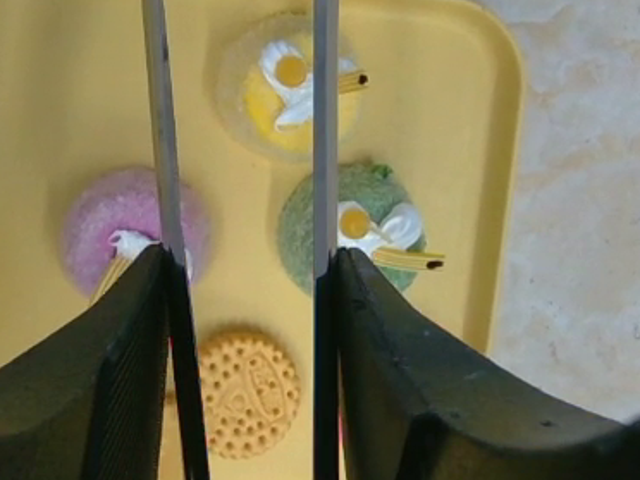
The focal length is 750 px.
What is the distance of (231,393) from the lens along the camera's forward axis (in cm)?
28.8

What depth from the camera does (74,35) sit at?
10.29 inches

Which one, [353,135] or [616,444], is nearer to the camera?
[616,444]

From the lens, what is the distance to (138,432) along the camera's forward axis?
0.098 metres

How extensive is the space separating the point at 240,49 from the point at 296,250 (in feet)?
0.255

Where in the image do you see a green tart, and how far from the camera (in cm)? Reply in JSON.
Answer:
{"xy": [365, 227], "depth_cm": 26.2}

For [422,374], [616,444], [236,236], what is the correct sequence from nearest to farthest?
[616,444] < [422,374] < [236,236]

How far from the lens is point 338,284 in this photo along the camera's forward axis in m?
0.133

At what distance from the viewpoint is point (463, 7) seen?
28.2 cm

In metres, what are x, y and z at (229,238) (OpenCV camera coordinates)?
(-0.036, -0.001, 0.290)

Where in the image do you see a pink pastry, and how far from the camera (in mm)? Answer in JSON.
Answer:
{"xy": [116, 217], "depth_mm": 251}

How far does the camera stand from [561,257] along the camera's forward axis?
326mm

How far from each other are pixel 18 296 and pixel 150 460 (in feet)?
0.623

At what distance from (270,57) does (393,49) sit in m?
0.062

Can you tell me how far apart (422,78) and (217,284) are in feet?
0.374

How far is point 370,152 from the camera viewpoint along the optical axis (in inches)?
11.60

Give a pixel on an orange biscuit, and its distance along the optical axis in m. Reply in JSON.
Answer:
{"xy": [250, 393], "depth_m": 0.290}

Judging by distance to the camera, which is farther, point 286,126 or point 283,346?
point 283,346

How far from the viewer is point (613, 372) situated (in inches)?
13.48

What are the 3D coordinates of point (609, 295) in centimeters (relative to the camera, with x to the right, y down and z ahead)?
(12.4, 2.3, 33.4)

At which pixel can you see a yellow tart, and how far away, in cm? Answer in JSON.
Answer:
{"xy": [288, 85], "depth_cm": 25.0}
